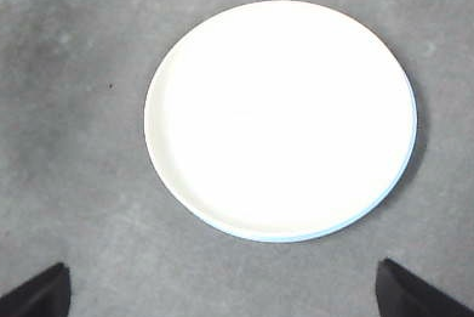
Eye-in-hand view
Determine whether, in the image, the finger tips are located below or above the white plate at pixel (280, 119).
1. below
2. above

1

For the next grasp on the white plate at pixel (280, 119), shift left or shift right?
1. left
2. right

2

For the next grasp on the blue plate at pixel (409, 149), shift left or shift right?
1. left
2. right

2

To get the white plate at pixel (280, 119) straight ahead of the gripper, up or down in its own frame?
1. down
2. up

1

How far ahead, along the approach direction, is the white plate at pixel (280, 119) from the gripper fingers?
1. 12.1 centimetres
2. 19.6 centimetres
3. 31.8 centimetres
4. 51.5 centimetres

3

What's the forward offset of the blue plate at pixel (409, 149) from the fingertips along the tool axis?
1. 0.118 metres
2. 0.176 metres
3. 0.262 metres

3

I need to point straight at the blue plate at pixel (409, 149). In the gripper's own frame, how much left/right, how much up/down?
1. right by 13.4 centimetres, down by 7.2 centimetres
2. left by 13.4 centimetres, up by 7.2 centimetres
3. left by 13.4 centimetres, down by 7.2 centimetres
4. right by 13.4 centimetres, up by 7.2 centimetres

1

